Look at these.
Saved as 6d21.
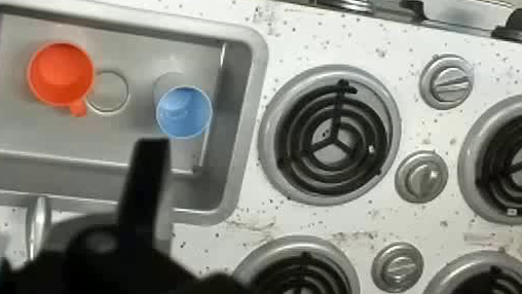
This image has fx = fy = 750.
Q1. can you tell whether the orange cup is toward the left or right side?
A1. left

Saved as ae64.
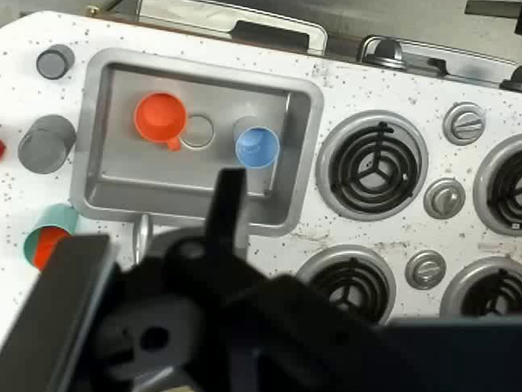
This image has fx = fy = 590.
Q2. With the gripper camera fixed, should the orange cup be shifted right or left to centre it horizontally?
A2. right

